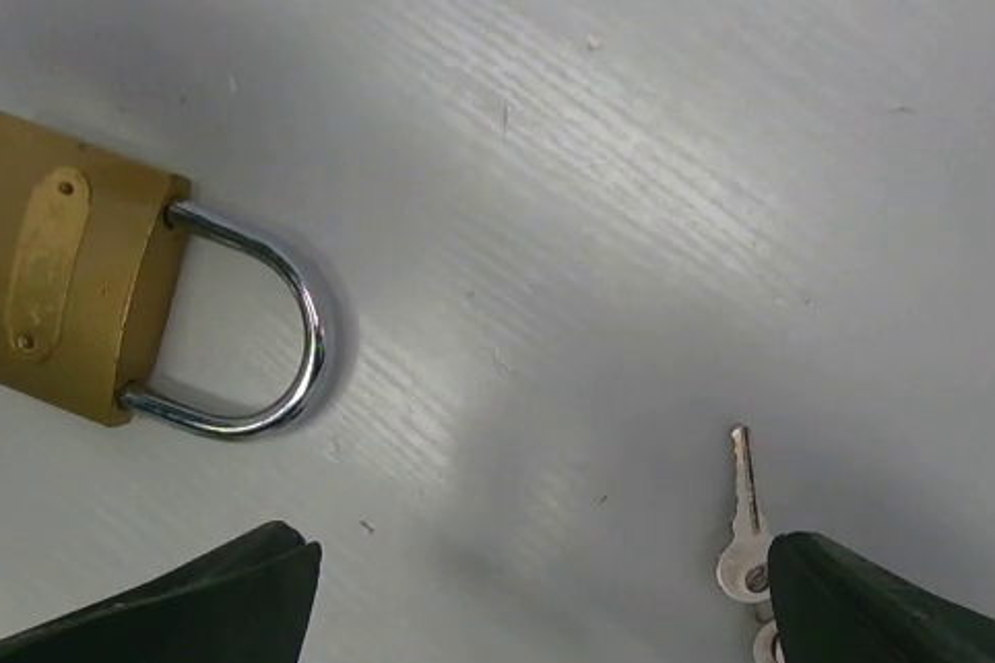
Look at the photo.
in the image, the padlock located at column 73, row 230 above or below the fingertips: above
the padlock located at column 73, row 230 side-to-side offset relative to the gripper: left by 11.4 cm
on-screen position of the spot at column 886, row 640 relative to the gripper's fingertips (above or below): below
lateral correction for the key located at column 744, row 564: right
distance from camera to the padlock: 19.5 cm
